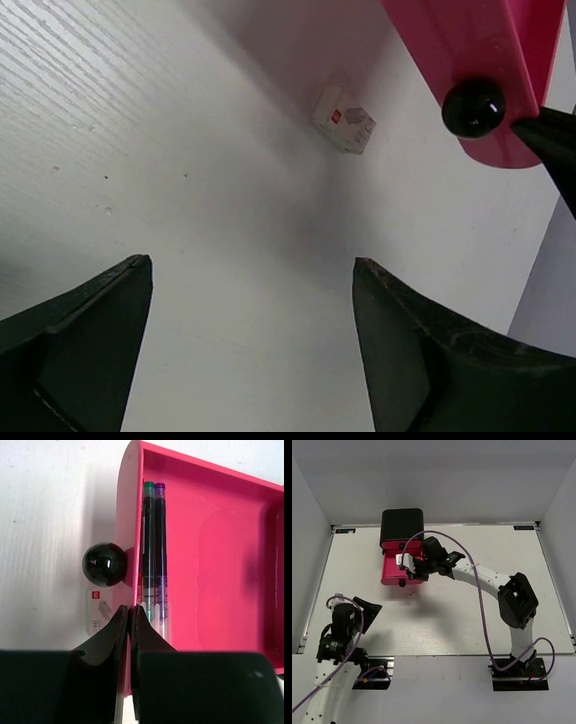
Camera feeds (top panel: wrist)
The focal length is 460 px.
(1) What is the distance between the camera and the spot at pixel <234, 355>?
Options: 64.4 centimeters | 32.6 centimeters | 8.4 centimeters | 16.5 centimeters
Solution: 32.6 centimeters
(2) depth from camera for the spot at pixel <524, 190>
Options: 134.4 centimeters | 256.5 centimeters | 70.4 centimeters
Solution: 70.4 centimeters
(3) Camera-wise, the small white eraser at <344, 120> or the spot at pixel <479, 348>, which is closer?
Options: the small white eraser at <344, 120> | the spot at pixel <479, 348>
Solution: the spot at pixel <479, 348>
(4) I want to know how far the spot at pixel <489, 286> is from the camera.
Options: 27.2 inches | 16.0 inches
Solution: 27.2 inches
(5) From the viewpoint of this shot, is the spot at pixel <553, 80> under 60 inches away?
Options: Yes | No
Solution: Yes
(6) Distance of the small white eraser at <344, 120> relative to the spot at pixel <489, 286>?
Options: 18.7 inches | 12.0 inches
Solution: 18.7 inches
